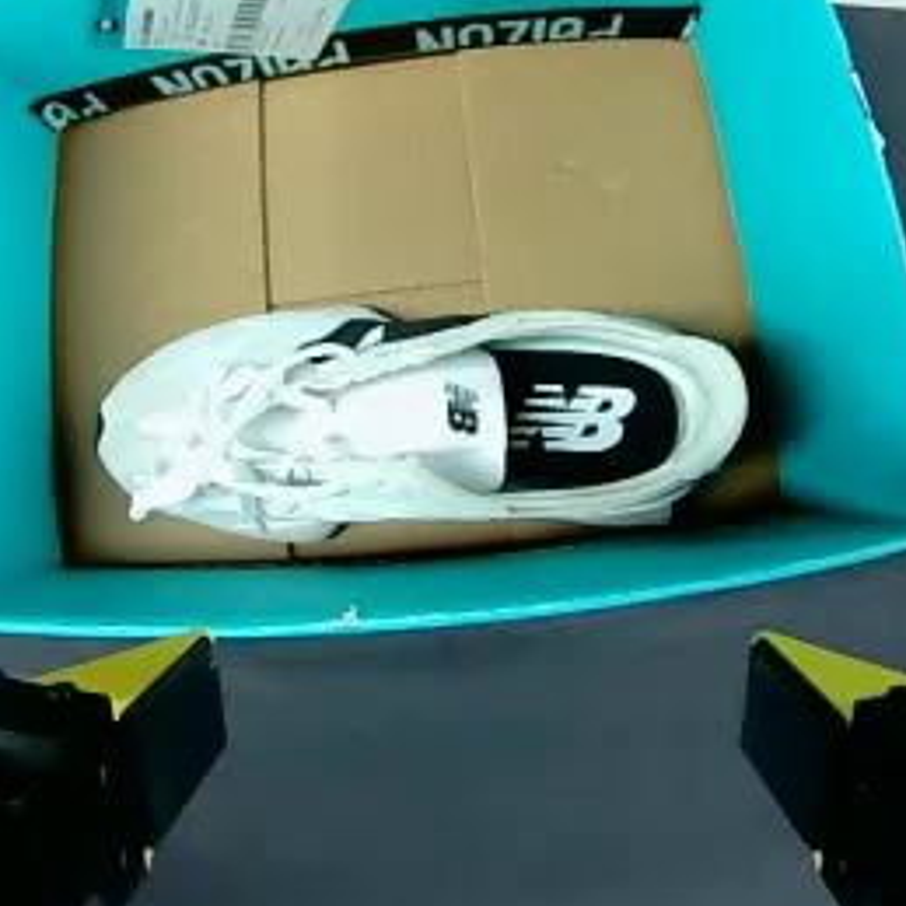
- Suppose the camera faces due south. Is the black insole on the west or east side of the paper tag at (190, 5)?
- west
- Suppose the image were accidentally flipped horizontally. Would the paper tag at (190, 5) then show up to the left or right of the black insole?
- right
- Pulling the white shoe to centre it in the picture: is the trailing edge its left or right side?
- left
